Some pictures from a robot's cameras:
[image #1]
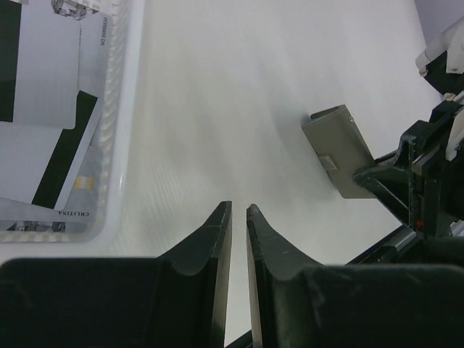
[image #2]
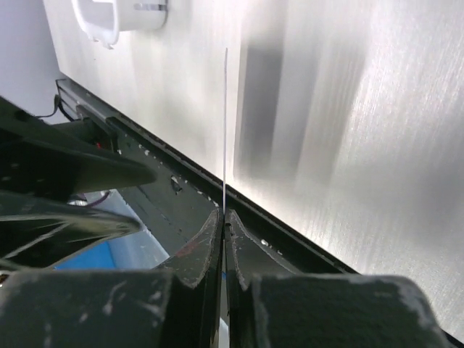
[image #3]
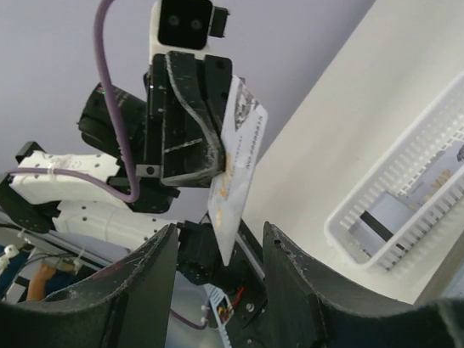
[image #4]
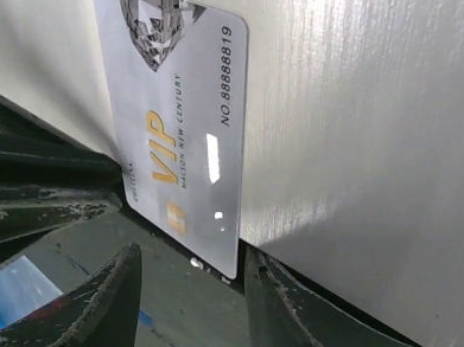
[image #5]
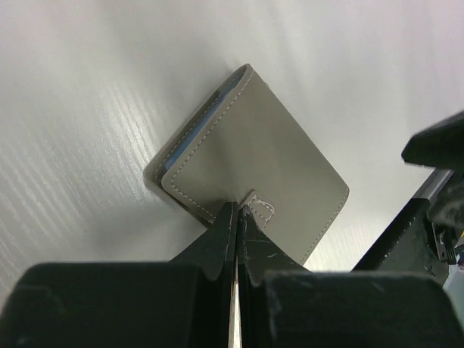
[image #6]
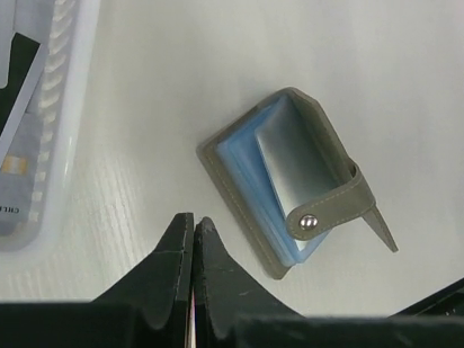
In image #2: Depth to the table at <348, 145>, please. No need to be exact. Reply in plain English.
The table at <348, 145> sits 12 centimetres from the camera.

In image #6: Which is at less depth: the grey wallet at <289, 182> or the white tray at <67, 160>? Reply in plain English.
The nearer to the camera, of the grey wallet at <289, 182> and the white tray at <67, 160>, is the white tray.

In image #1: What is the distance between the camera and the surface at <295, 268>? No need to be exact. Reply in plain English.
From the lens, the surface at <295, 268> is about 7 centimetres away.

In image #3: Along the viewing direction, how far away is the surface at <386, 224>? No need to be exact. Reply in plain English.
In camera coordinates, the surface at <386, 224> has a depth of 41 centimetres.

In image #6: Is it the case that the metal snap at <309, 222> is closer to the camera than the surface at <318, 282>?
yep

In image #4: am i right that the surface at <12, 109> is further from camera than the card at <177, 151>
yep

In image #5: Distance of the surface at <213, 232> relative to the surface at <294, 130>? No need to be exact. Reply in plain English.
Between the surface at <294, 130> and the surface at <213, 232>, the distance is 8 centimetres.

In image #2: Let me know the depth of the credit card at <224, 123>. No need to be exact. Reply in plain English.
Along the camera's viewing axis, the credit card at <224, 123> is 19 centimetres out.

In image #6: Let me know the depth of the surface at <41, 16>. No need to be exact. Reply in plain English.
The surface at <41, 16> is at a depth of 22 centimetres.

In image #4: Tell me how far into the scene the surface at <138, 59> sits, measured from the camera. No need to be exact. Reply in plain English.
The surface at <138, 59> is at a depth of 13 centimetres.

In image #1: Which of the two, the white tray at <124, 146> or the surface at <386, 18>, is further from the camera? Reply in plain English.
Comparing the white tray at <124, 146> with the surface at <386, 18>, the object at greater depth is the surface at <386, 18>.

